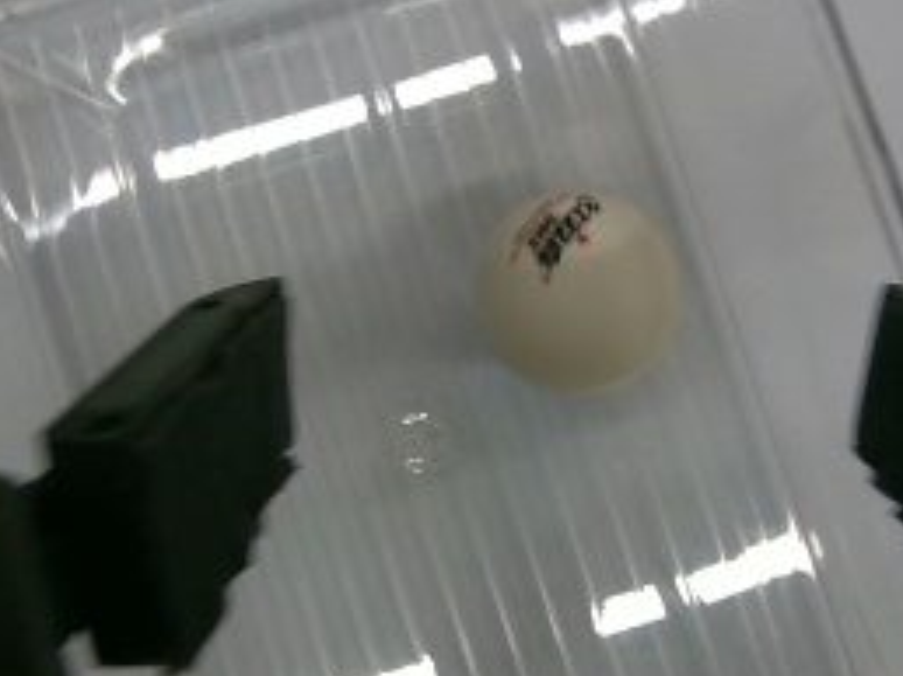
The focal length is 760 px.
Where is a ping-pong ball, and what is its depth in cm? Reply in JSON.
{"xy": [575, 278], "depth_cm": 14.0}
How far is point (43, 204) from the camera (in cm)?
17.3
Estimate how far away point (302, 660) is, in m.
0.17
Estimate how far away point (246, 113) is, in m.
0.17
